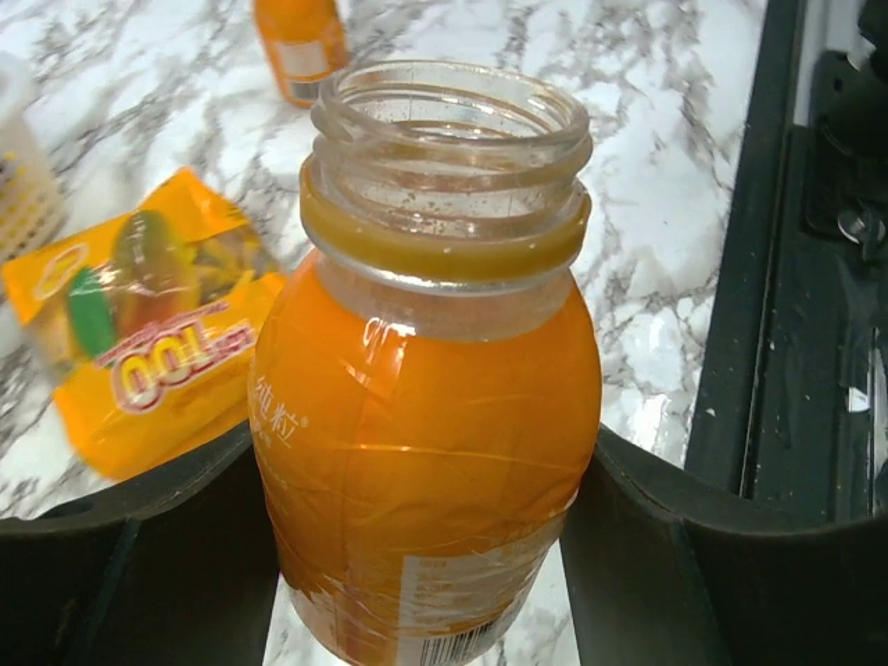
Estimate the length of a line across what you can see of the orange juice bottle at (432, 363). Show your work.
True span: about 5.6 cm
Endpoints: (254, 363), (598, 363)
Span in pixels = 598 - 254 = 344 px
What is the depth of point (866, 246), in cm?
36.7
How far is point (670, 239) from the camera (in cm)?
38.0
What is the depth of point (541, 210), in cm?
6.9
